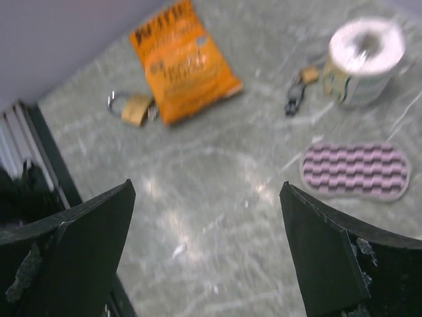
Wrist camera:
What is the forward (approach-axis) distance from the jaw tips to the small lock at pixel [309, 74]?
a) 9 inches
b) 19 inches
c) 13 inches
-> c)
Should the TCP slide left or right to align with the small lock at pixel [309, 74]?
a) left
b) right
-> b)
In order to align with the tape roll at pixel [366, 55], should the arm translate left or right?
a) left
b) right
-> b)
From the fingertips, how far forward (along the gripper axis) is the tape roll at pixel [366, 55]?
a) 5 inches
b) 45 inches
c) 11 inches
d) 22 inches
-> c)
